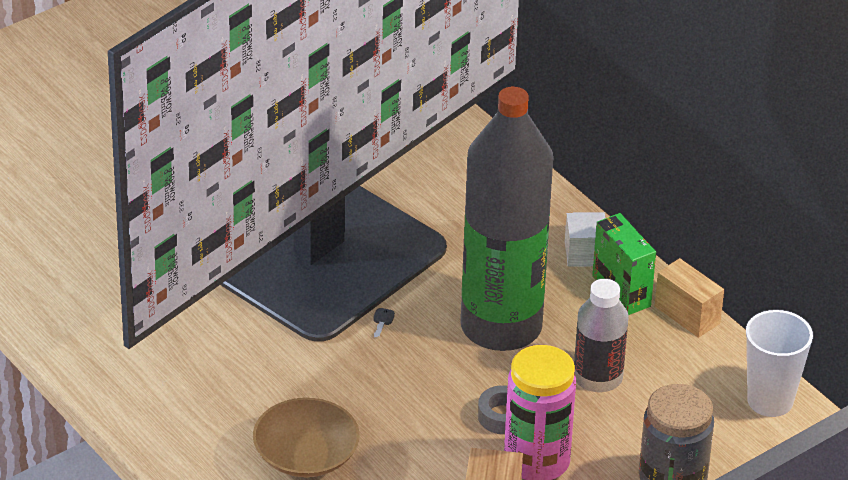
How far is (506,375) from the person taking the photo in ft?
10.982

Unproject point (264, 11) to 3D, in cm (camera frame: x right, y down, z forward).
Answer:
(-15.7, -22.6, 314.5)

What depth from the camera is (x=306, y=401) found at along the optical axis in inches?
128.89

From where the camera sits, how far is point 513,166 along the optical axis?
3217 mm

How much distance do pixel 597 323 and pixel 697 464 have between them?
0.622ft

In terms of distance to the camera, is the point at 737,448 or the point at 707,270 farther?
the point at 707,270

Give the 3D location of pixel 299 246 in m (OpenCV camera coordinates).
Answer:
(-0.135, 0.007, 3.450)

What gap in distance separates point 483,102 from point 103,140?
0.813m

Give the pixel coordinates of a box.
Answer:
(625, 261)

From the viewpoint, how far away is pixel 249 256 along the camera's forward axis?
3332 mm

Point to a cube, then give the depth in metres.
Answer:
(581, 237), 3.452 metres

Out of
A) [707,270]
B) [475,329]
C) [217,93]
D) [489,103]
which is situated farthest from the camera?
[489,103]

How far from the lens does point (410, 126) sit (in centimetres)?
346.2

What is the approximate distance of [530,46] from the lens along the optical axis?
4.143 metres

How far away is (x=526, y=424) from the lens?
3.175 m

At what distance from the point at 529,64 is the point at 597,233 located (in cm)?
77.6

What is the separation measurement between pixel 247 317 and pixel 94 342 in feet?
0.543

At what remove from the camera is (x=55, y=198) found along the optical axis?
354.4 centimetres

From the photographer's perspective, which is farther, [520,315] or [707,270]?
[707,270]
